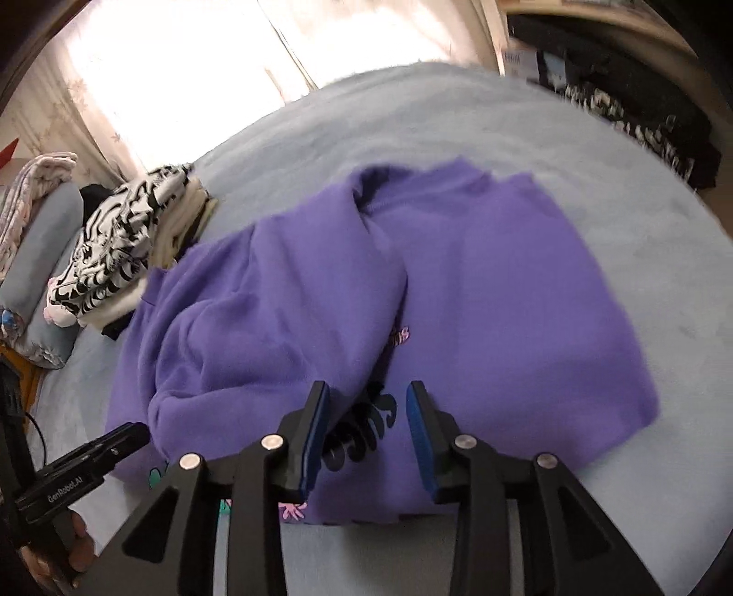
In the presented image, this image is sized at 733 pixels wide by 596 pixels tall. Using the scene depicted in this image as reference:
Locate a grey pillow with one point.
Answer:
(41,257)

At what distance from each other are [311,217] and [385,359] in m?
0.133

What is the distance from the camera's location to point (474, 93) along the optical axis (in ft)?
1.345

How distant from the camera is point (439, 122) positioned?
361mm

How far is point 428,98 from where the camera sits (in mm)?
438

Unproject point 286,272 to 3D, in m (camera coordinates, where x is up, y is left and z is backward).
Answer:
(0.031, 0.060, -0.197)

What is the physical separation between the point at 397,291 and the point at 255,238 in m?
0.150

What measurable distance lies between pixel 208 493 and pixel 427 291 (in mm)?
163

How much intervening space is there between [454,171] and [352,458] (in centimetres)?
25.9

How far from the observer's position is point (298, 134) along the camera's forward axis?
52.0 centimetres

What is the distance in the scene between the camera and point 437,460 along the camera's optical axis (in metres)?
0.072

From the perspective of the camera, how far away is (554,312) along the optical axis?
140mm

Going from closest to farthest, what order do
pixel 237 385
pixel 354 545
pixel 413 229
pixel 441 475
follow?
pixel 441 475
pixel 354 545
pixel 237 385
pixel 413 229

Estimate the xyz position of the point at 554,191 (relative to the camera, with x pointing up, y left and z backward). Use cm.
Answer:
(12.2, -18.4, -21.3)

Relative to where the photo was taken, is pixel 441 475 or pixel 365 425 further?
pixel 365 425

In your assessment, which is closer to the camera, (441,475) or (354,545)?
(441,475)

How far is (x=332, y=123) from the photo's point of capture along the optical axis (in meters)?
0.494

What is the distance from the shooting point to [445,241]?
0.661 ft
